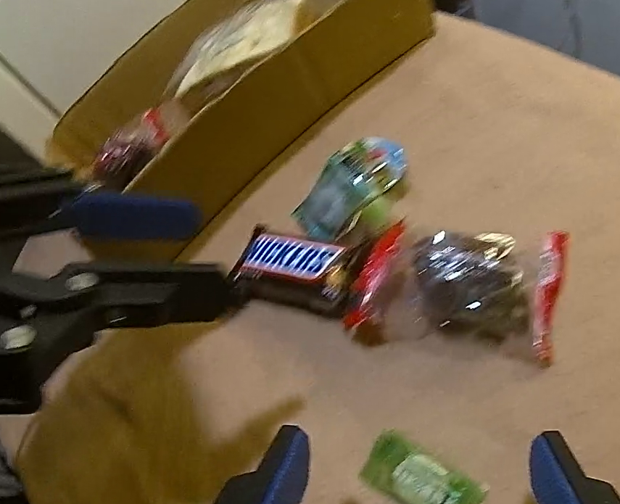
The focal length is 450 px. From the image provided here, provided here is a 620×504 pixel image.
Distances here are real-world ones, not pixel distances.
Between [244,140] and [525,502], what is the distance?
8.65 inches

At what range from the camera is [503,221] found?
18.8cm

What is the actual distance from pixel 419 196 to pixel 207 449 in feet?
0.52

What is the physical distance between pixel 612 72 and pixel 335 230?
63.6 cm

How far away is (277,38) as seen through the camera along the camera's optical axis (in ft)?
0.80

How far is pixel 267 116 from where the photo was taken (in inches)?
9.45

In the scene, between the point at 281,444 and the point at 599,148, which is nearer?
the point at 281,444

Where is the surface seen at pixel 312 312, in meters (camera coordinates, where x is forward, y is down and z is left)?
(0.206, 0.027, -0.001)

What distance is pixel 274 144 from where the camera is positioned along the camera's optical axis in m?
0.26

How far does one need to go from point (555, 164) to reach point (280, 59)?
0.15 m

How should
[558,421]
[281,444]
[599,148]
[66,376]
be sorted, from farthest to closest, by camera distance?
[66,376]
[599,148]
[558,421]
[281,444]

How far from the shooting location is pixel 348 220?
0.674 ft

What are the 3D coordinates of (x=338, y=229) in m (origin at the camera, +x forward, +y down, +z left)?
(0.211, -0.011, -0.013)

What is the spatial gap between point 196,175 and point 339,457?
158 millimetres

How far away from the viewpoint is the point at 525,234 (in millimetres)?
181

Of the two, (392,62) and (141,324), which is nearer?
(141,324)

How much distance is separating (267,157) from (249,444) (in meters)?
0.16

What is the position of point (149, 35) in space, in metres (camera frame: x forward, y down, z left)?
(0.323, -0.179, 0.139)

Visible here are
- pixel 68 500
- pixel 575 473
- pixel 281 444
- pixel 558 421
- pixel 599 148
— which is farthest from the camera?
pixel 68 500

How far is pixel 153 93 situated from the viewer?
1.148 feet

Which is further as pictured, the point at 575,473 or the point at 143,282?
the point at 143,282

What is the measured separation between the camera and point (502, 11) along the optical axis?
0.66 m

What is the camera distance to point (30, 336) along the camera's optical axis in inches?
3.39
